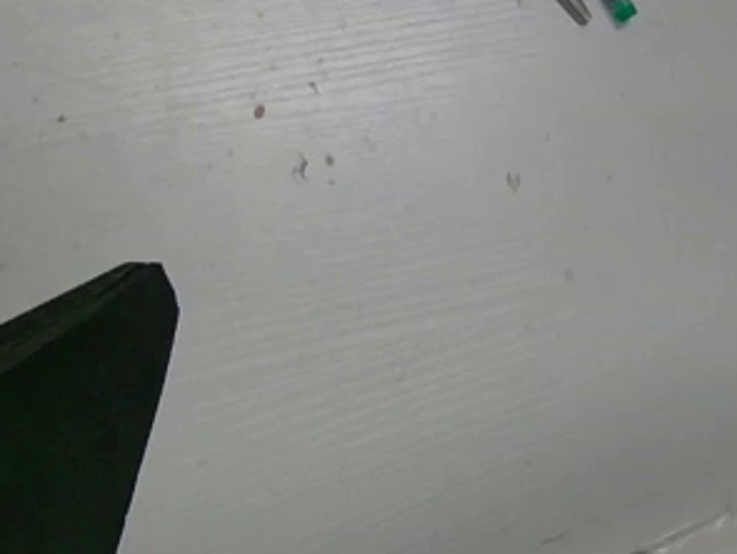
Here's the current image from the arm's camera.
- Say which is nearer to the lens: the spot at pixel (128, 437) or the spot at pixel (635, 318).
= spot at pixel (128, 437)
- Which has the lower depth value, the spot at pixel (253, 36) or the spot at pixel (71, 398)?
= spot at pixel (71, 398)
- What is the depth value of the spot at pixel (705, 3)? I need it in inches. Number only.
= 17.7
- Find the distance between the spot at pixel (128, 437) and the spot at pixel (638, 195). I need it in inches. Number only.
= 12.7
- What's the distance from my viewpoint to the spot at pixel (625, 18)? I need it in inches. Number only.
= 16.9
